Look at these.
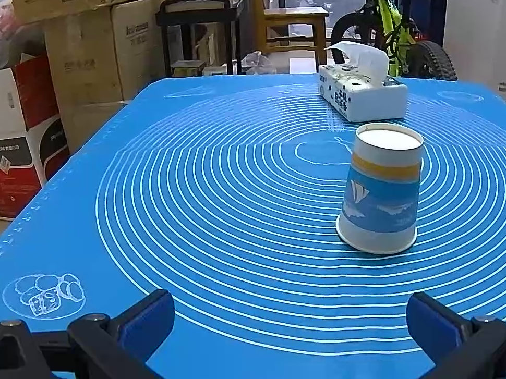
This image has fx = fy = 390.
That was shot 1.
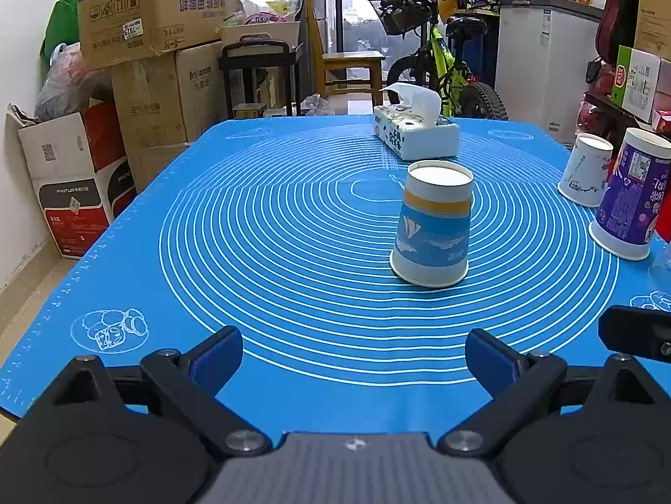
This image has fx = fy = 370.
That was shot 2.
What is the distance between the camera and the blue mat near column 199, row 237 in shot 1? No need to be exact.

0.31 m.

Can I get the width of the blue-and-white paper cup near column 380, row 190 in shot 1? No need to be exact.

0.05 m.

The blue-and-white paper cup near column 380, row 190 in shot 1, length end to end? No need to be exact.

0.10 m.

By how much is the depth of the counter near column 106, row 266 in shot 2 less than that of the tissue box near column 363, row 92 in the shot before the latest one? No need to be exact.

0.17 m.

